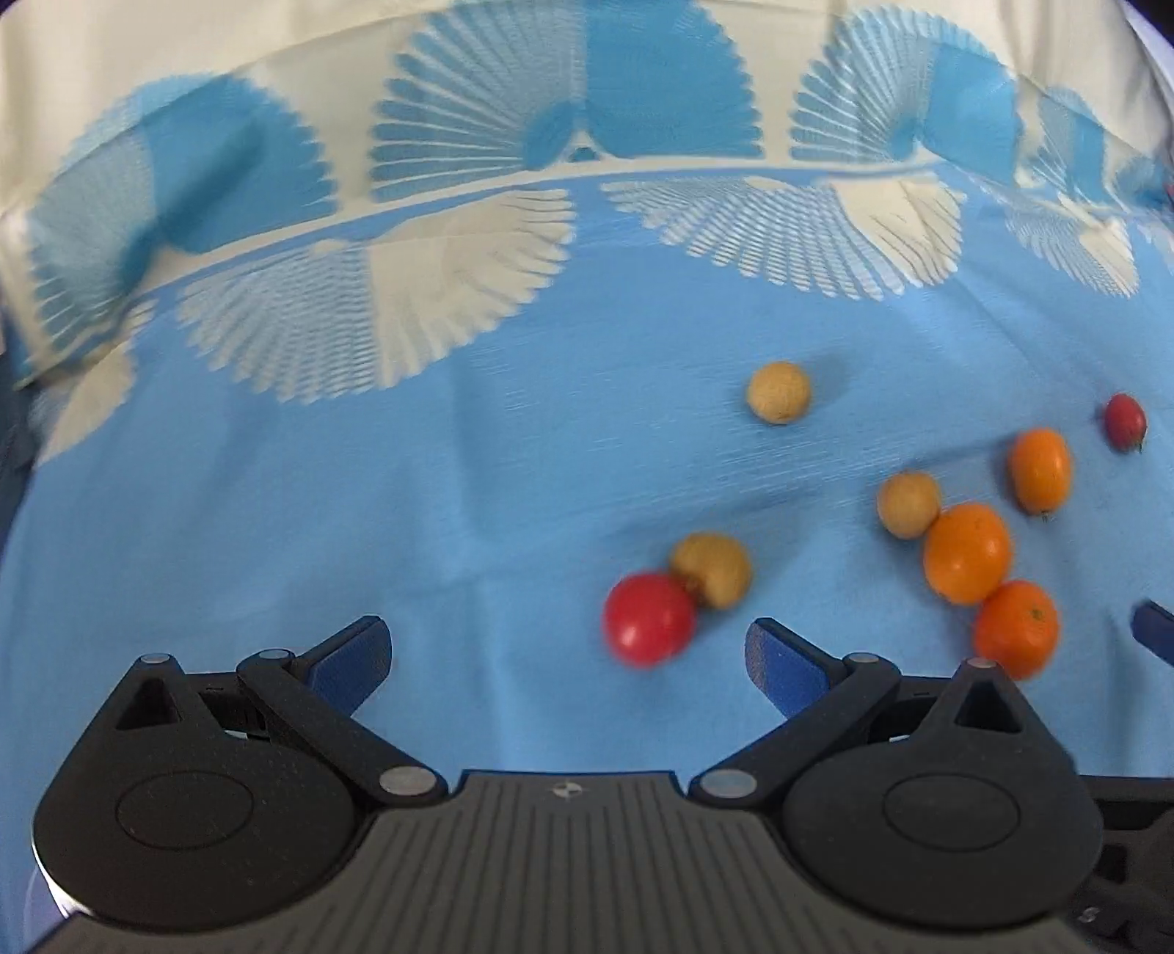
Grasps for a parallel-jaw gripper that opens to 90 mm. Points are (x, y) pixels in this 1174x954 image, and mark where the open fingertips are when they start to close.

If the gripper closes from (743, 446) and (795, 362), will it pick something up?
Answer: Yes

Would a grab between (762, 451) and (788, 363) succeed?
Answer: Yes

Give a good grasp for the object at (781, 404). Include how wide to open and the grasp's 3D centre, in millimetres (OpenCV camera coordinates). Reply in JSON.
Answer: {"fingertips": [[693, 404], [853, 402]], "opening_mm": 74, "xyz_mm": [88, -38, 221]}

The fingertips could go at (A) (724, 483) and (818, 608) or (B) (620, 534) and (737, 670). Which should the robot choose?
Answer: B

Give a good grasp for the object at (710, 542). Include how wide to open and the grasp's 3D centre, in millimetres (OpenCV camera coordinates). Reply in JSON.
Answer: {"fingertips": [[632, 534], [724, 672]], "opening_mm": 60, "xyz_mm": [36, 38, 184]}

